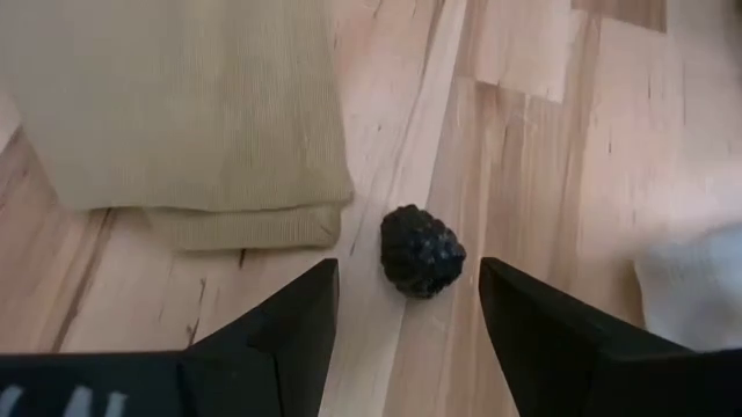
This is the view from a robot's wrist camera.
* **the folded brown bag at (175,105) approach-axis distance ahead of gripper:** 27 mm.
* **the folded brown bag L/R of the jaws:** Left.
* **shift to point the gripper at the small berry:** Right by 2 mm; up by 10 mm.
